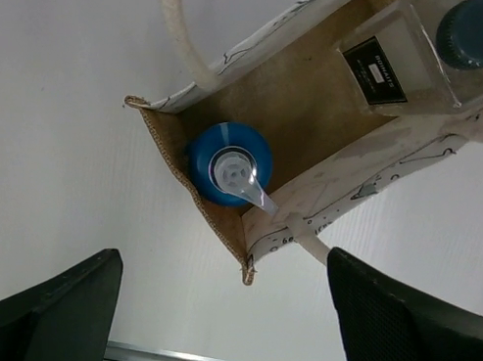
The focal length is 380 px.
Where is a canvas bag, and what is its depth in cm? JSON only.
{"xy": [336, 154], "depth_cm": 34.6}
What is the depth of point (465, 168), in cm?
38.2
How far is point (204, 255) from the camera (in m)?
0.41
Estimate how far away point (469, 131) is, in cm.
22.4
